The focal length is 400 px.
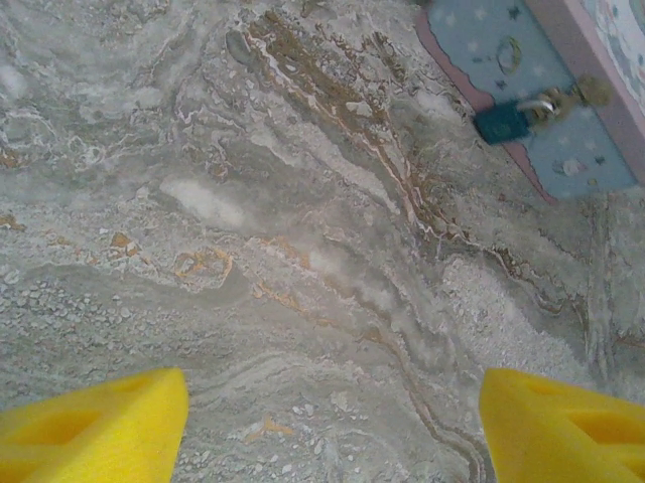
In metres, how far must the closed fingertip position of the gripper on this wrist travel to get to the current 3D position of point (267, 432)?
0.079

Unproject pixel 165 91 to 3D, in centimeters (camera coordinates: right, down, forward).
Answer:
(-6.0, -5.8, 15.2)

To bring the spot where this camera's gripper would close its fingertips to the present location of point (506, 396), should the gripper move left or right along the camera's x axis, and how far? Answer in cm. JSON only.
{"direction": "right", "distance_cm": 3.6}

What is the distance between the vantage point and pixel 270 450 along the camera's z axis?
0.514ft

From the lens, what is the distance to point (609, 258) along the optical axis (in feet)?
1.122

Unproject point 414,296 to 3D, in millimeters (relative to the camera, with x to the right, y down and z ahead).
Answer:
(50, 29, 209)

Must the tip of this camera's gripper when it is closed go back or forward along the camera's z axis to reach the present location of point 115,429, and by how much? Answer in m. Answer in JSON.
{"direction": "back", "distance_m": 0.027}

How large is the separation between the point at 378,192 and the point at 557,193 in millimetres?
166

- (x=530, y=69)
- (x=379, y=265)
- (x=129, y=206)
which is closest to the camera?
(x=129, y=206)

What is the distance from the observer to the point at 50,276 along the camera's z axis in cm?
12.5

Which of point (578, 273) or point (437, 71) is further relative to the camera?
point (578, 273)

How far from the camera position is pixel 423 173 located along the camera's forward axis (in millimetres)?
226

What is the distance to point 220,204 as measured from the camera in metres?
0.158

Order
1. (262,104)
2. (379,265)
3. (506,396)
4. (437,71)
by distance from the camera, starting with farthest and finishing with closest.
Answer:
(437,71), (379,265), (262,104), (506,396)

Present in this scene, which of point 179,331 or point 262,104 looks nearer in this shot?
point 179,331

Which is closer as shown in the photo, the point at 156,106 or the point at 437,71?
the point at 156,106

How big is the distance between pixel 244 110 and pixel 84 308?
0.099m

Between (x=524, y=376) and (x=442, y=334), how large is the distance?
138 millimetres

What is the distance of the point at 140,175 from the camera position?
0.143m

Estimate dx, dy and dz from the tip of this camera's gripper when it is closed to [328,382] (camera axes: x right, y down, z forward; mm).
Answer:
(1, 28, 81)

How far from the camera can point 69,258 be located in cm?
12.8

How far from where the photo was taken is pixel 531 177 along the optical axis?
0.285 meters

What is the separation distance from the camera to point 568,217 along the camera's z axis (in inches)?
12.31

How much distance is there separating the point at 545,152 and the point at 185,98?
0.228 meters

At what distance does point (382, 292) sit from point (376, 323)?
0.62 inches

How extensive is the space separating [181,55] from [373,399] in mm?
172

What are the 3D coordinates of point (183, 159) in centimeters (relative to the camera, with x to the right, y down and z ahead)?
(-5.3, -3.2, 15.2)
